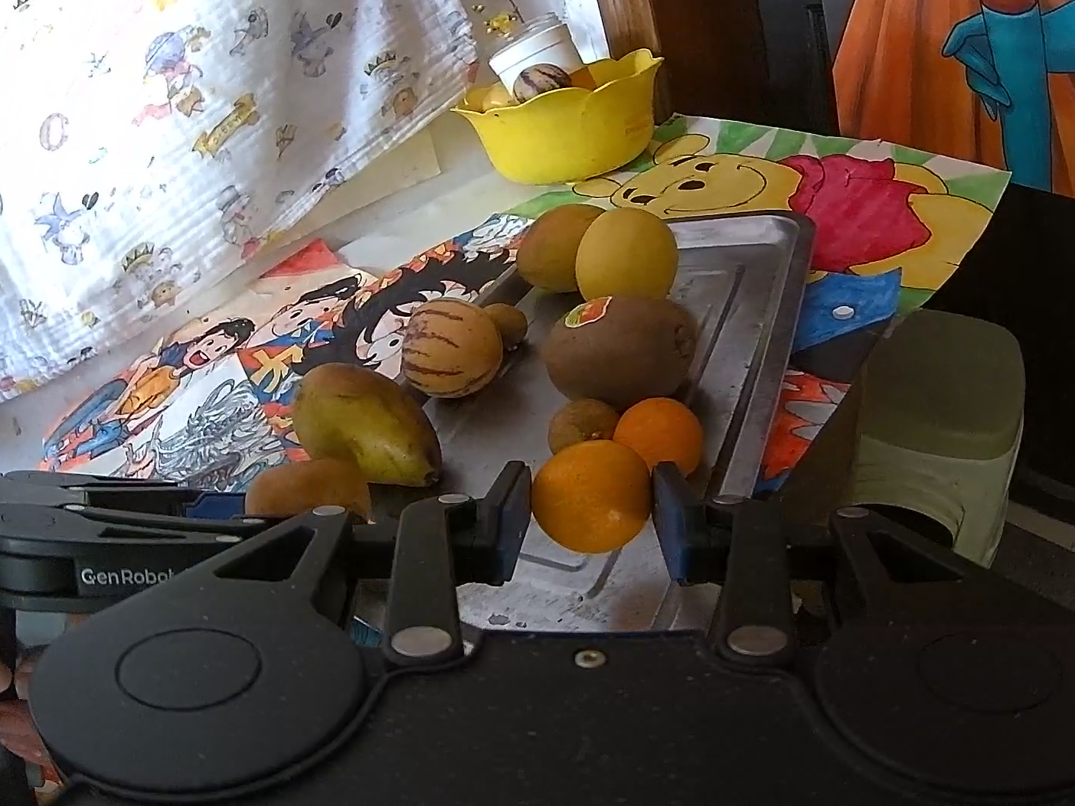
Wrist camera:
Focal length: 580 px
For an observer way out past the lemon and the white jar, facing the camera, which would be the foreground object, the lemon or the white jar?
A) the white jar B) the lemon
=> A
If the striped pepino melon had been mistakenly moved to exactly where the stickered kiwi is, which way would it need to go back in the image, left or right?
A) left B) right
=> A
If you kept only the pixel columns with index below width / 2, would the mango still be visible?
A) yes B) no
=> A
